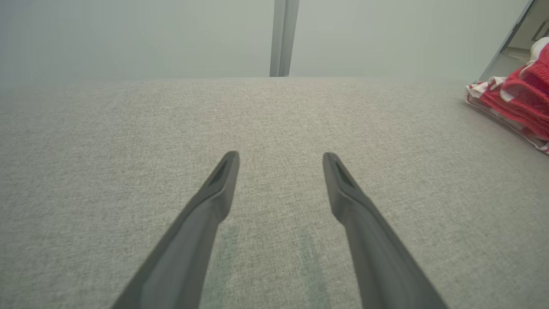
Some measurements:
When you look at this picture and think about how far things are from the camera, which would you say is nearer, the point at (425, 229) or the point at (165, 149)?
The point at (425, 229)
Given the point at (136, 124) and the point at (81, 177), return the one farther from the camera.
The point at (136, 124)
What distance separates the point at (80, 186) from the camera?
Roughly 14.5 centimeters
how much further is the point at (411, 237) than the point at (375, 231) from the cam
Roughly 7.6 centimeters
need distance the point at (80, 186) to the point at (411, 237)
Roughly 23.7 centimeters
